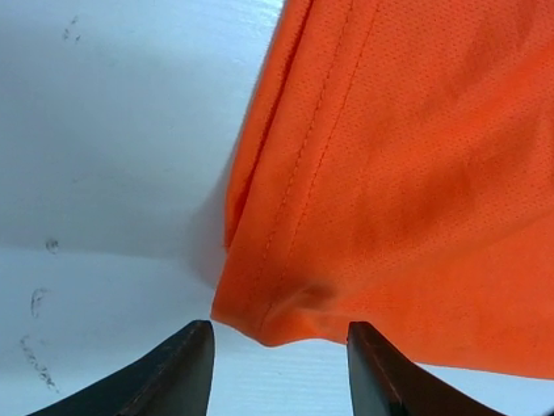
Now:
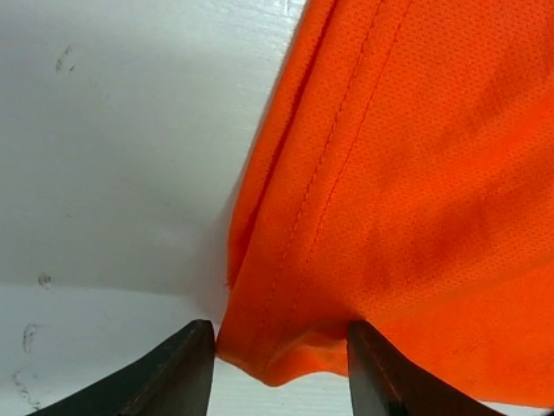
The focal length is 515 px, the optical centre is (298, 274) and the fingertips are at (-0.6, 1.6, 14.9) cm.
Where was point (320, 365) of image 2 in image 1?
[315, 331]
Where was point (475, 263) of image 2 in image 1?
[460, 224]
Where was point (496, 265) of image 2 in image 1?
[480, 227]
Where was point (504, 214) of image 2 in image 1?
[487, 178]
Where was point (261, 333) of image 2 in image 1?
[256, 294]
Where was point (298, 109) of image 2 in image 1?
[289, 77]
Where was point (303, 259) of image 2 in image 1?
[296, 222]
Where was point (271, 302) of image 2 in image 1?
[265, 264]
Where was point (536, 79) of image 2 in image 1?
[511, 48]
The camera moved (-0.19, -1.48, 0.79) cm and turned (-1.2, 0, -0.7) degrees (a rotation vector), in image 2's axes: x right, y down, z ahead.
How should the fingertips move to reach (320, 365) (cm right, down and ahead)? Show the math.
Same point in image 1: (315, 331)
Lens distortion: small
Corrected for the turn = (315, 331) rotated by (1.2, 0, 0.7) degrees = (314, 320)
Disparity in y = 320 - 365 = -45 px
Pixels from centre = 320 - 274 = 46 px
Depth = (focal length · move down - pixels from centre · move ahead) / disparity = (515 · (-1.48) - 46 · 0.79) / (-45) = (-762.2 - 36.34) / (-45) = -798.54 / (-45) = 17.7 cm
Right of the camera = (x - centre x) · depth / focal length = (320 - 298) · 17.7 / 515 = 0.8 cm
Down from the camera = (y - centre y) · depth / focal length = (365 - 274) · 17.7 / 515 = 3.1 cm
Offset = (right, down, depth) - fingertips = (0.8, 3.1, 17.7) - (-0.6, 1.6, 14.9) = (1.4, 1.5, 2.8) cm
Between the fingers? no
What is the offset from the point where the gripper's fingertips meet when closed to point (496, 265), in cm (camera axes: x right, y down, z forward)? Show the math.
Same point in image 1: (480, 227)
Lens distortion: small
Corrected for the turn = (480, 227) rotated by (1.2, 0, 0.7) degrees = (481, 218)
Disparity in y = 218 - 265 = -47 px
Pixels from centre = 218 - 274 = -56 px
Depth = (focal length · move down - pixels from centre · move ahead) / disparity = (515 · (-1.48) - (-56) · 0.79) / (-47) = (-762.2 - (-44.24)) / (-47) = -717.96 / (-47) = 15.3 cm
Right of the camera = (x - centre x) · depth / focal length = (496 - 298) · 15.3 / 515 = 5.9 cm
Down from the camera = (y - centre y) · depth / focal length = (265 - 274) · 15.3 / 515 = -0.3 cm
Offset = (right, down, depth) - fingertips = (5.9, -0.3, 15.3) - (-0.6, 1.6, 14.9) = (6.5, -1.9, 0.4) cm
Between the fingers? no
